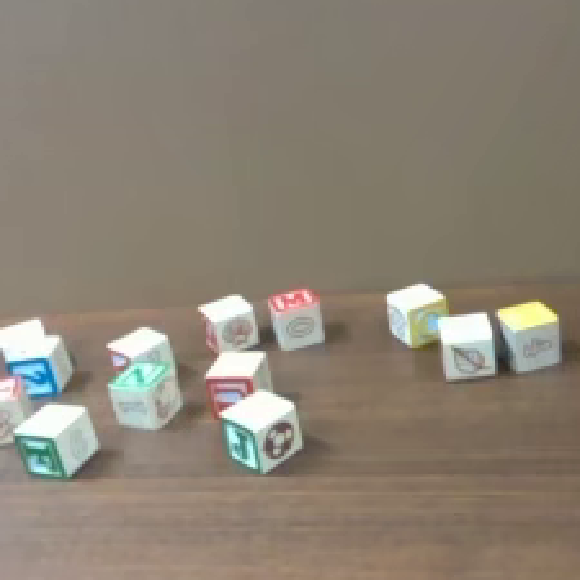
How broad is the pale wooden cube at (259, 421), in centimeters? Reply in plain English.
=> In reality, the pale wooden cube at (259, 421) is 4.3 cm wide.
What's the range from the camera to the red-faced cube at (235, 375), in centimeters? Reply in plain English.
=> In this image, the depth of the red-faced cube at (235, 375) is roughly 49.0 cm.
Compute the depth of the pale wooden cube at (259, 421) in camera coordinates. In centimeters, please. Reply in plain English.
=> Seen from the camera, the pale wooden cube at (259, 421) lies at a depth of 44.3 cm.
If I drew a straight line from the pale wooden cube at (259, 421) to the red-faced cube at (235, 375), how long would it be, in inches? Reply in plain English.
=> The vector from the pale wooden cube at (259, 421) to the red-faced cube at (235, 375) has a length of 2.2 in.
